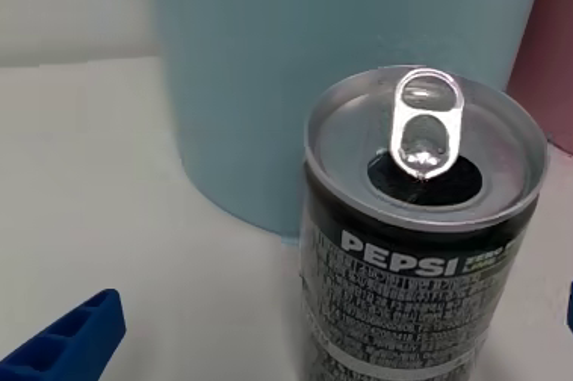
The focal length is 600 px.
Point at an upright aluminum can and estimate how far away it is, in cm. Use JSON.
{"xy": [424, 254], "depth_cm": 11.4}
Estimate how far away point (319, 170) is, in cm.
11.8
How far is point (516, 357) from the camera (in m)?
0.199
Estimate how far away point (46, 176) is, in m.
0.255
